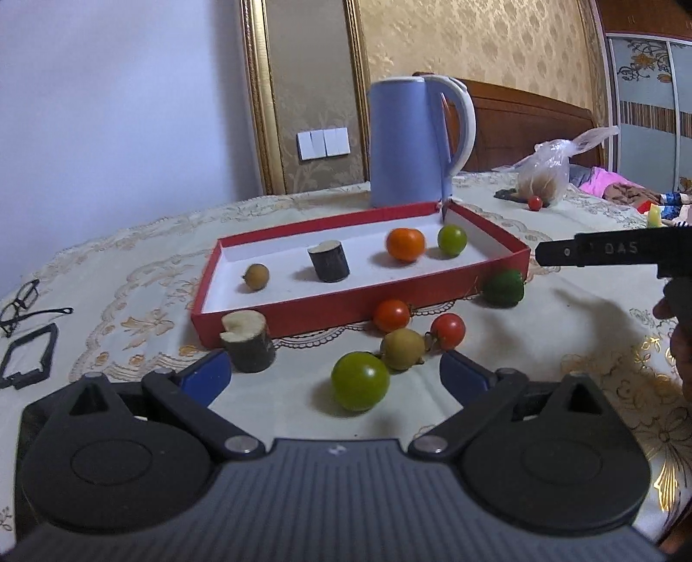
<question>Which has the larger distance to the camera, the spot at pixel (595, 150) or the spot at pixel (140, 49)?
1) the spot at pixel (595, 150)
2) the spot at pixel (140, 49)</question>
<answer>1)</answer>
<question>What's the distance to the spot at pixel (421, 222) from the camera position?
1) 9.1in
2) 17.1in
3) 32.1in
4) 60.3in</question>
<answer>2)</answer>
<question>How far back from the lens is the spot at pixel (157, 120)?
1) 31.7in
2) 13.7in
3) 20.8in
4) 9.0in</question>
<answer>1)</answer>
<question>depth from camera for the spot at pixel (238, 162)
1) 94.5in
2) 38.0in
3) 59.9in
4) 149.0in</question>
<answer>2)</answer>
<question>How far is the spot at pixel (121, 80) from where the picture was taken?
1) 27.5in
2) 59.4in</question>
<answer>1)</answer>
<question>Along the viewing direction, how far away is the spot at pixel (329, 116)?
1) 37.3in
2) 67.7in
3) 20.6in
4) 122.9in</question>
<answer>1)</answer>
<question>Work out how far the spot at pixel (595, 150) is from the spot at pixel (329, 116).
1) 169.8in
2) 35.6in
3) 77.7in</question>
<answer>3)</answer>
